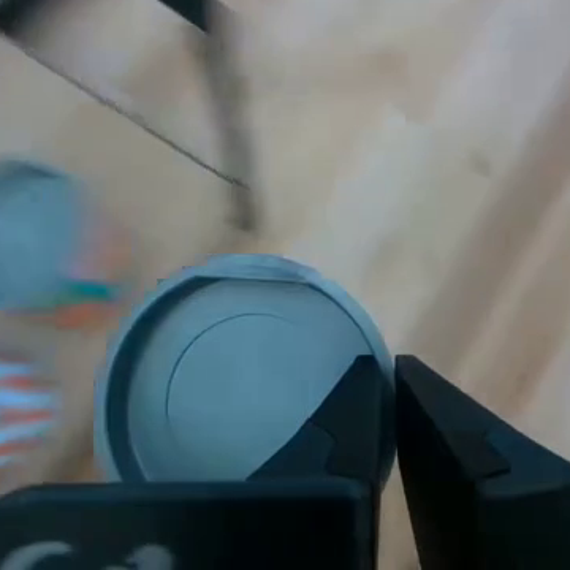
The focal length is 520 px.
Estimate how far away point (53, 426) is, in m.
0.24
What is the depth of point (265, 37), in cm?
34.8
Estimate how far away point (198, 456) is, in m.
0.12
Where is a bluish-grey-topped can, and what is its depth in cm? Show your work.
Location: (236, 347)
Edge pixels: (97, 449), (342, 289)
Apparent span = sqrt((342 - 97)^2 + (449 - 289)^2) = 293 px
Real span: about 6.4 cm
Distance = focal length * real span / apparent span = 520 * 6.4 / 293 = 11.4 cm
